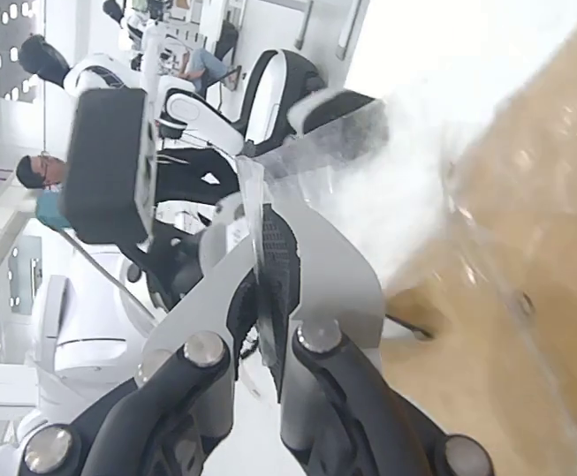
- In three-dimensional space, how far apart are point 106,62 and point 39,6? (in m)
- approx 5.823 m
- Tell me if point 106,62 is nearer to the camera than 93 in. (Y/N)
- Y
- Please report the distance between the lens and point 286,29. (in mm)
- I'd say 2747 mm.
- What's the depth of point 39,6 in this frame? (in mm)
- 6062 mm or so.
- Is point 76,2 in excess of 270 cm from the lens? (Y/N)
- Y
